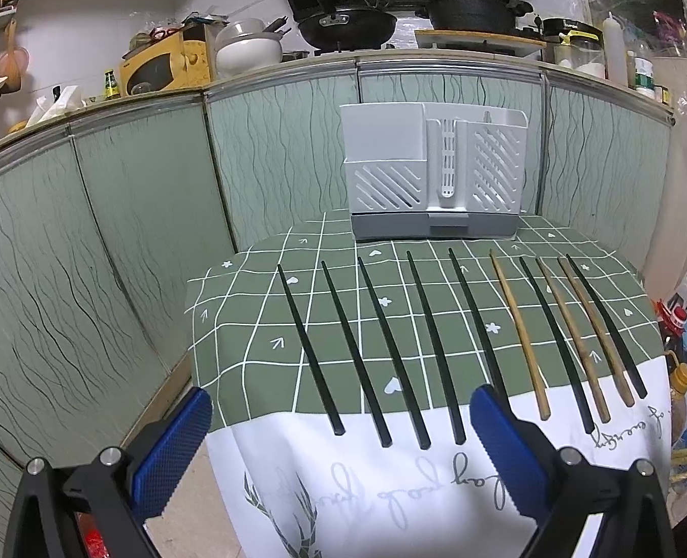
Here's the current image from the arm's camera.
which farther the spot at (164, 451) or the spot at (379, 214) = spot at (379, 214)
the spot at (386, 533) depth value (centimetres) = 12.9
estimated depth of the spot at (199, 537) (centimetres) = 43.2
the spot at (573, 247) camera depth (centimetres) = 37.9
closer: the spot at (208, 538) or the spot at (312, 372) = spot at (312, 372)
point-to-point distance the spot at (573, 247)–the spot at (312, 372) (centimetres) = 41.9
